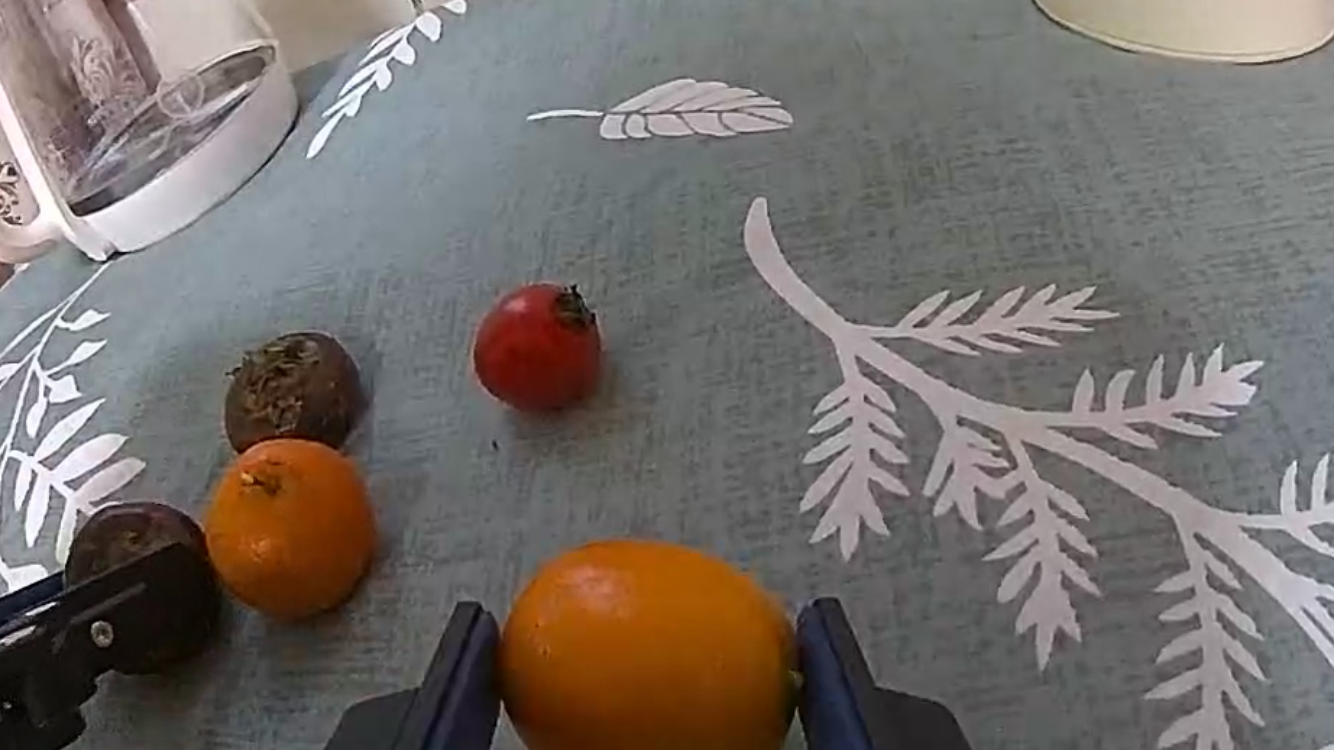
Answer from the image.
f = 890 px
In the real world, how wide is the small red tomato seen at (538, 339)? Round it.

0.03 meters wide.

